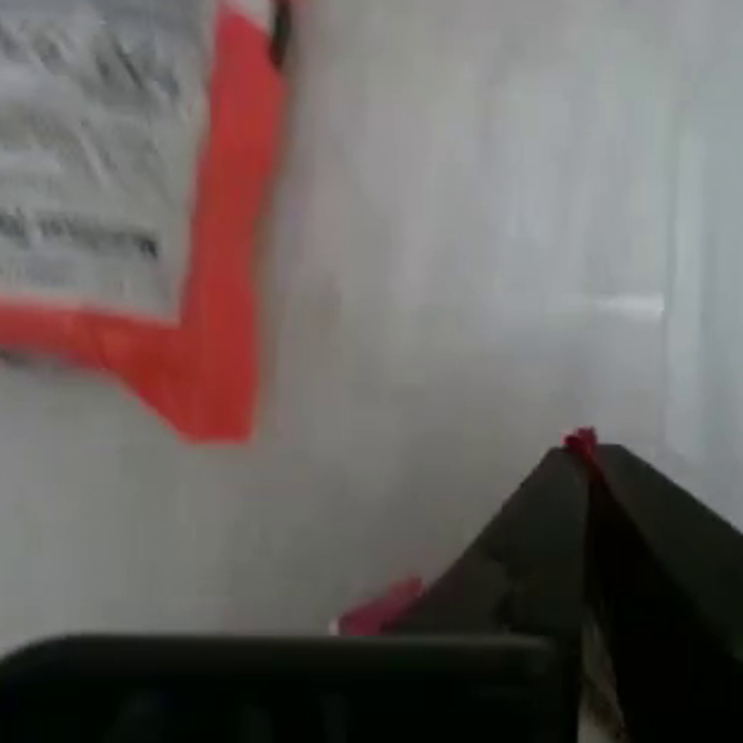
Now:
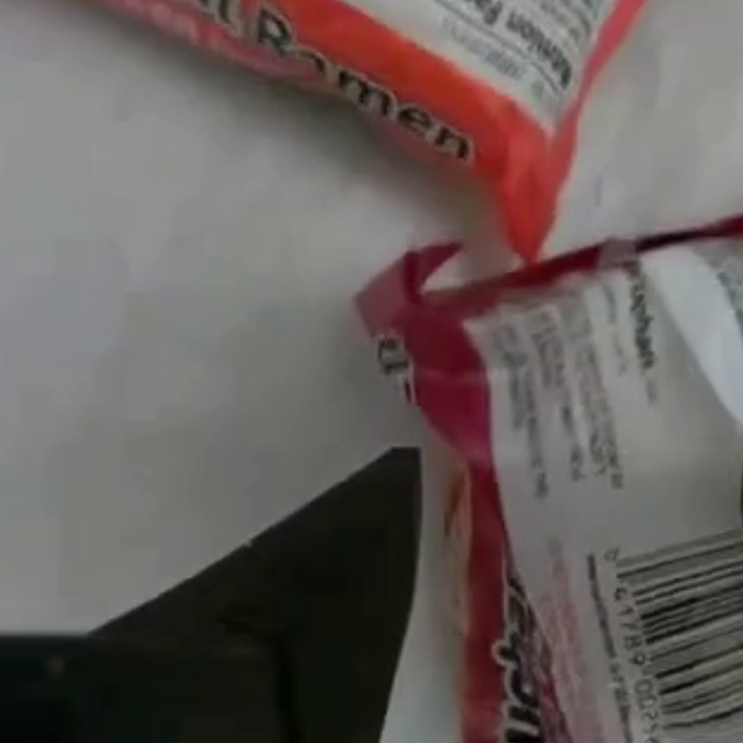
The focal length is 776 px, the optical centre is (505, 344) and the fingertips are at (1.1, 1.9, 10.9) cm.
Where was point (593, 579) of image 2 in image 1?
out of view
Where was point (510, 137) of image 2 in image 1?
[99, 340]
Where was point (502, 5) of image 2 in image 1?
[25, 217]
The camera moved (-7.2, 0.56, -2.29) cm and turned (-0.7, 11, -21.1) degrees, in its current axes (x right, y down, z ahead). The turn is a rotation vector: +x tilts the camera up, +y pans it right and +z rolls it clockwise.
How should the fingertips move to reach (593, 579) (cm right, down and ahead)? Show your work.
In image 1: out of view, so can't triangulate
Depth by eye ≈ 9.8 cm
Right of the camera = (x - centre x) * depth / focal length = (593 - 505) * 9.8 / 776 = 1.1 cm
Down from the camera = (y - centre y) * depth / focal length = (579 - 344) * 9.8 / 776 = 3.0 cm
From the fingertips = (right, down, depth) - fingertips = (1.1, 3.0, 9.8) - (1.1, 1.9, 10.9) = (0.0, 1.1, -1.1) cm
Between the fingers? yes
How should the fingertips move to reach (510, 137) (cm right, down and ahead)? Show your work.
In image 1: (99, 340)
Lens distortion: small
Without the rotation = (99, 340) rotated by (0.7, -11, 21.1) degrees = (-76, 135)
Parallax in x = -76 - 510 = -586 px
Pixels from centre = -76 - 505 = -581 px
Depth = (focal length * move right - pixels from centre * move ahead) / parallax = (776 * (-7.2) - (-581) * (-2.29)) / (-586) = (-5587.2 - 1330.49) / (-586) = -6917.69 / (-586) = 11.8 cm
Right of the camera = (x - centre x) * depth / focal length = (510 - 505) * 11.8 / 776 = 0.1 cm
Down from the camera = (y - centre y) * depth / focal length = (137 - 344) * 11.8 / 776 = -3.1 cm
From the fingertips = (right, down, depth) - fingertips = (0.1, -3.1, 11.8) - (1.1, 1.9, 10.9) = (-1.0, -5.0, 0.9) cm
Between the fingers? no
